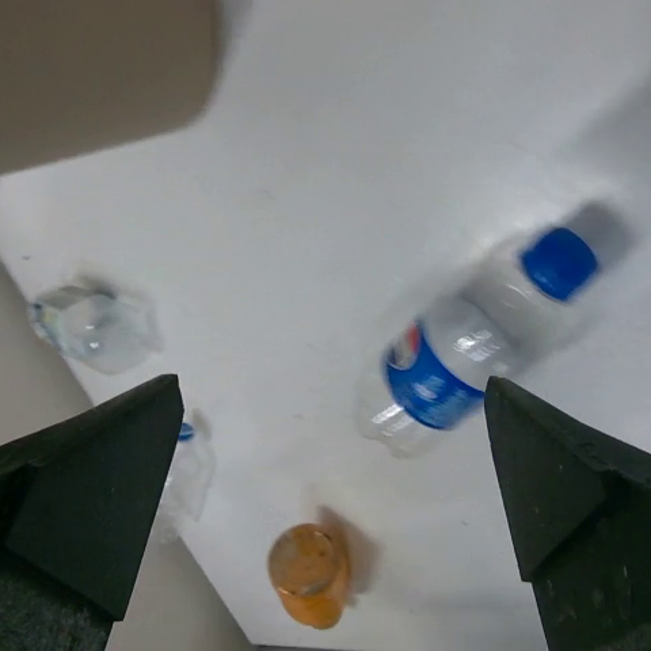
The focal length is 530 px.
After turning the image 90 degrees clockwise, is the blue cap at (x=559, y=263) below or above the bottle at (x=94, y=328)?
Below.
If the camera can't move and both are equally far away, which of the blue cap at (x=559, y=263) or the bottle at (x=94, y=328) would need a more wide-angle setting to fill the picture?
The bottle.
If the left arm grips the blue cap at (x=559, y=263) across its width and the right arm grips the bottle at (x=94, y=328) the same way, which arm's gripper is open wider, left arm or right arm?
Right arm.
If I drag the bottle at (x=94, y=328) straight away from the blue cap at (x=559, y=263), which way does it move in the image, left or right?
Left.
